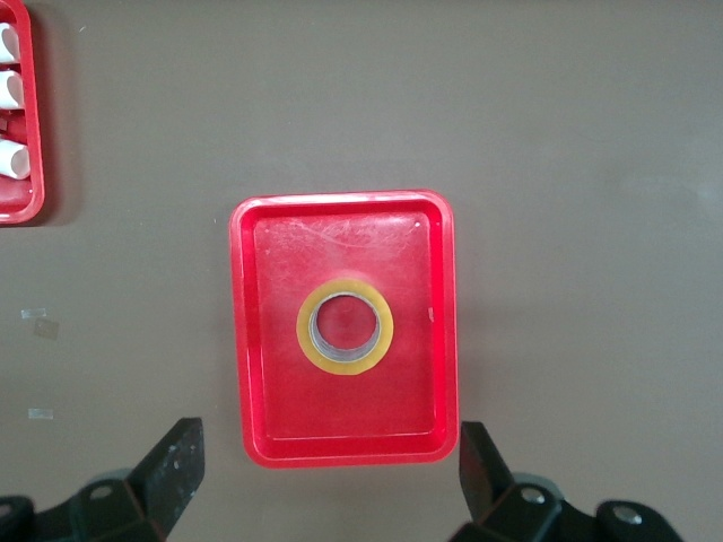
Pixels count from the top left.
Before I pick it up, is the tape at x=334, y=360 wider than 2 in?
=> Yep.
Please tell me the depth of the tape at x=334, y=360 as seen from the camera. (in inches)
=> 20.0 in.
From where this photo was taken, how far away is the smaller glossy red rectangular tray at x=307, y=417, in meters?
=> 0.562 m.
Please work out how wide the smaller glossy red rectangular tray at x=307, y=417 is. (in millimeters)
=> 263 mm.
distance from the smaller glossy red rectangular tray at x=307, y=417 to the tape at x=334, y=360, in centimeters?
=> 10.6 cm.
